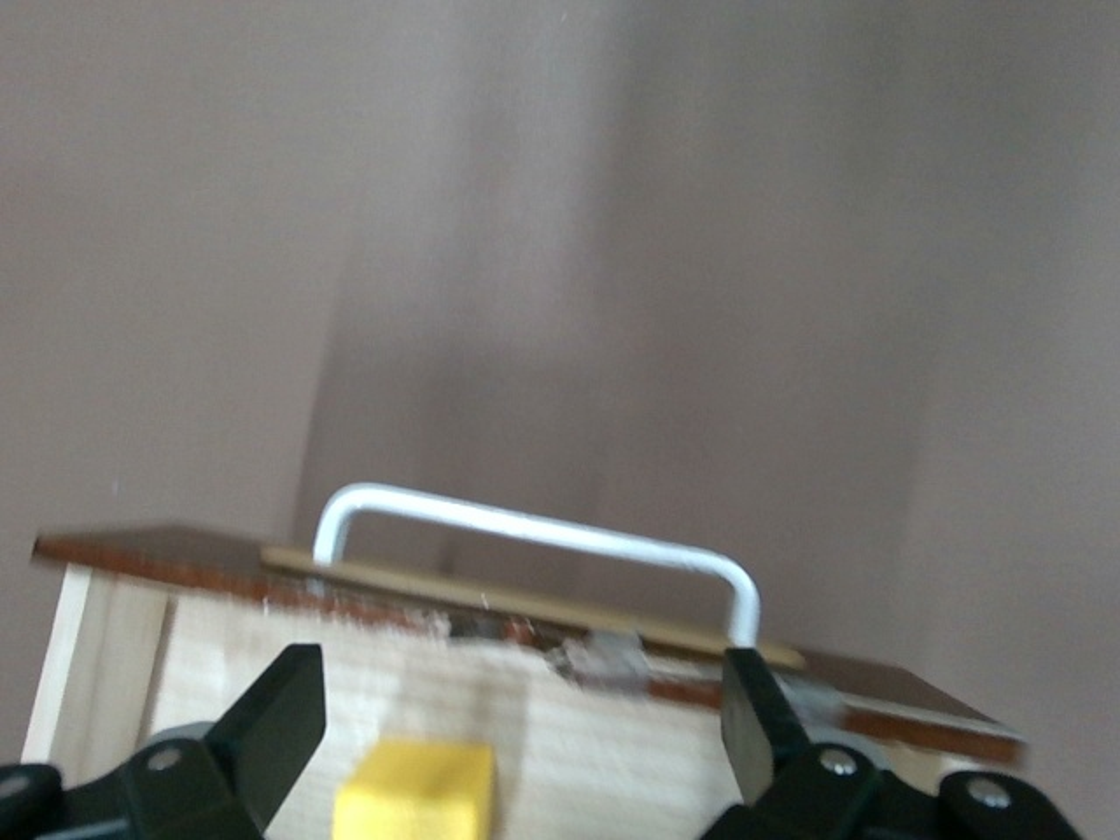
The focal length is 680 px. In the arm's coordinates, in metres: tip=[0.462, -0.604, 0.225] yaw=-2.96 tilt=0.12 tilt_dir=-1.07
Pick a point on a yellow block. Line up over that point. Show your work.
Yellow block: pixel (417, 790)
Going straight down, the gripper lands at: (541, 622)
Offset right in the image ~ -0.052 m
Offset up in the image ~ -0.075 m
Image right, in the arm's axes = (cos(yaw), sin(yaw)) = (cos(-2.96), sin(-2.96)) = (-0.984, -0.181)
Image up, in the arm's axes = (-sin(yaw), cos(yaw)) = (0.181, -0.984)
Move = offset right * image right + offset up * image up = -0.052 * (-0.984, -0.181) + (-0.075) * (0.181, -0.984) = (0.038, 0.083) m
Target = tip + move = (0.462, -0.604) + (0.038, 0.083) = (0.500, -0.521) m
Distance to move = sqrt(0.038**2 + 0.083**2) = 0.091 m
Lined up before moving (within 0.02 m)? 0.091 >= 0.02, so no
